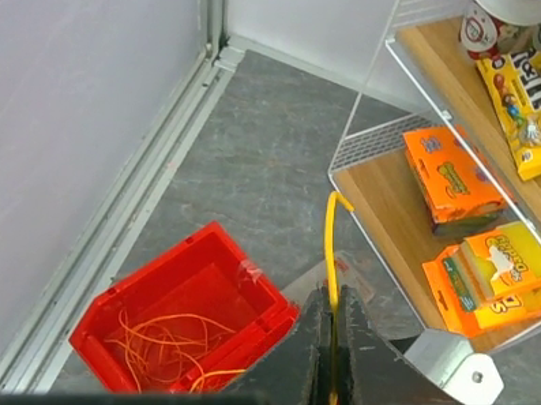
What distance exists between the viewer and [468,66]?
48.1 centimetres

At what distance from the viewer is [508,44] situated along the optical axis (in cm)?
45.5

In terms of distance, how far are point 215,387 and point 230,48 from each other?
51.2cm

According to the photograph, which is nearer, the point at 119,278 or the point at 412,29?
the point at 412,29

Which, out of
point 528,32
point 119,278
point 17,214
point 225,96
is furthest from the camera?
point 225,96

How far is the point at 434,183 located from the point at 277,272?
0.209m

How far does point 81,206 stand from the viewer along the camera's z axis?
25.90 inches

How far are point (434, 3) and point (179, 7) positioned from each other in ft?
1.155

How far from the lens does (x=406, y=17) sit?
49.4 centimetres

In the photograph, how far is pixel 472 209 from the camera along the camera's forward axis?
0.575 m

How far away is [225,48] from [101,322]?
0.458 metres

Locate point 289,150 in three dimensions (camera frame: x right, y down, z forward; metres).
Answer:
(0.027, -0.069, 0.724)

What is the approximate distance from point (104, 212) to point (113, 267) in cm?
9.1

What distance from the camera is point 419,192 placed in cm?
69.5

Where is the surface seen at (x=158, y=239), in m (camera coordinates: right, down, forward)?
(-0.128, 0.044, 0.642)

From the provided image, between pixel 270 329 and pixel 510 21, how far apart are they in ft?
1.147

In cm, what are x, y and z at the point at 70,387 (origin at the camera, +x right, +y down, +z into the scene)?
(-19.9, 18.6, 55.3)

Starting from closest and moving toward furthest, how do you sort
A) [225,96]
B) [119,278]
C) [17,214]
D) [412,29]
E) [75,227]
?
[412,29] < [17,214] < [119,278] < [75,227] < [225,96]

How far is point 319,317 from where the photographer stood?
116 mm

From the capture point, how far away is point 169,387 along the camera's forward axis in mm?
542

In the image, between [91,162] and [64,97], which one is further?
[91,162]

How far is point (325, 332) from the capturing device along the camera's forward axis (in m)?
0.108
